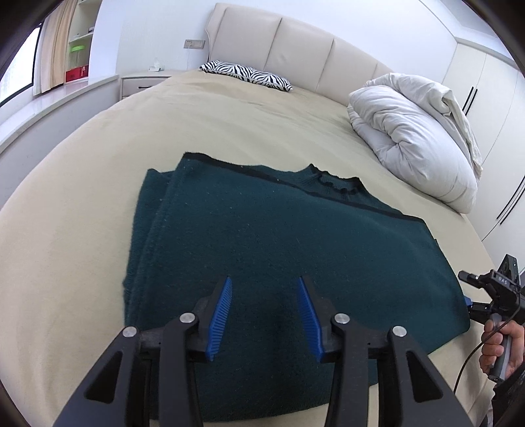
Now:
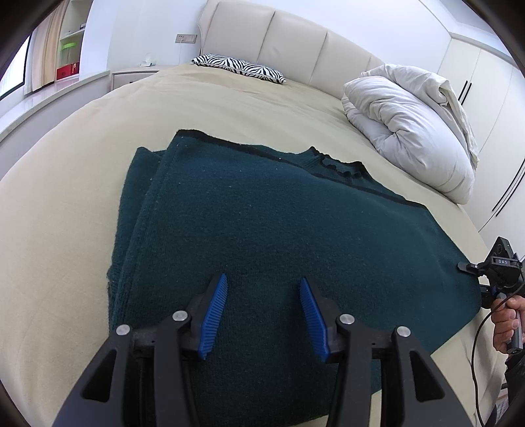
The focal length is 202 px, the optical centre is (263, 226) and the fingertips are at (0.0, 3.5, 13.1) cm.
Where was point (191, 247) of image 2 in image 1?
[195, 259]
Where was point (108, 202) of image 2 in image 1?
[122, 219]
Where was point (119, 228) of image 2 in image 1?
[133, 244]
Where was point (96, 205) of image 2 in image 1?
[111, 222]
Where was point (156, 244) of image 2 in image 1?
[163, 258]
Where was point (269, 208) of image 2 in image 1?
[265, 227]
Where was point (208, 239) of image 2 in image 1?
[210, 252]
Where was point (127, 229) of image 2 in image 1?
[139, 245]
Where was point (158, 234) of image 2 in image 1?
[165, 249]
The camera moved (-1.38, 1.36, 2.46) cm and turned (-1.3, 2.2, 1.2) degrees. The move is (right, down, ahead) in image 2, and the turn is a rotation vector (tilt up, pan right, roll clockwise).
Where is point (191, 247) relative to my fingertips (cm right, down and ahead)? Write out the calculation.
Same point in image 1: (195, 259)
Lens distortion: too large to triangulate
Estimated depth ~ 11.8 cm
Right of the camera ~ -4.4 cm
Down from the camera ~ 1.3 cm
Offset = (right, down, depth) - fingertips = (-4.4, 1.3, 11.8) - (0.0, 3.5, 13.1) = (-4.4, -2.2, -1.3) cm
Is that point where the fingertips would close? no
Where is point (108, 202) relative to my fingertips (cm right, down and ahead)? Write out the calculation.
Same point in image 1: (122, 219)
Lens distortion: too large to triangulate
Estimated depth ~ 12.9 cm
Right of the camera ~ -12.7 cm
Down from the camera ~ -2.0 cm
Offset = (right, down, depth) - fingertips = (-12.7, -2.0, 12.9) - (0.0, 3.5, 13.1) = (-12.7, -5.5, -0.2) cm
Is that point where the fingertips would close? no
